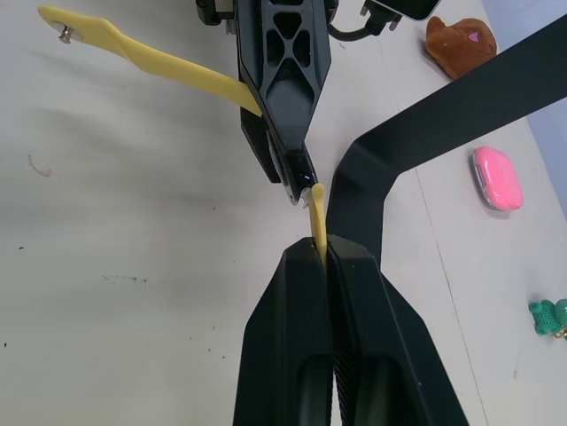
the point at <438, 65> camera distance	44.5 cm
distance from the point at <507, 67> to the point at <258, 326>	19.0 cm
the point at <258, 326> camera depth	6.7 cm
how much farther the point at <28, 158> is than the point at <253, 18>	3.7 cm
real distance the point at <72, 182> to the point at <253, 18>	10.7 cm
